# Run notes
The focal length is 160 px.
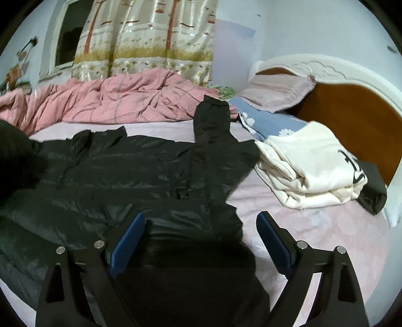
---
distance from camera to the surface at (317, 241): 166 mm
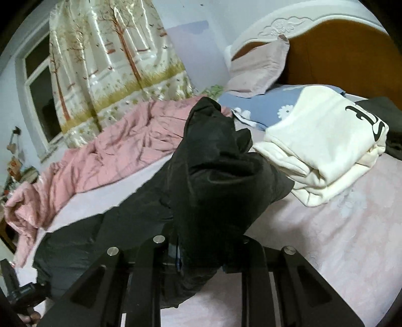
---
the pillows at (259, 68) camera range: 614 mm
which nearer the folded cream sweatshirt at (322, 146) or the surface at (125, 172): the folded cream sweatshirt at (322, 146)
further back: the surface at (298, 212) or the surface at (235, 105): the surface at (235, 105)
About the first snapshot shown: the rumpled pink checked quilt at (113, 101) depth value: 570 mm
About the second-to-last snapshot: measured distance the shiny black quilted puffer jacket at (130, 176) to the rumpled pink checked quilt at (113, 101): 549 mm
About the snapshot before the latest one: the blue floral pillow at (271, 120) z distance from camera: 534 mm
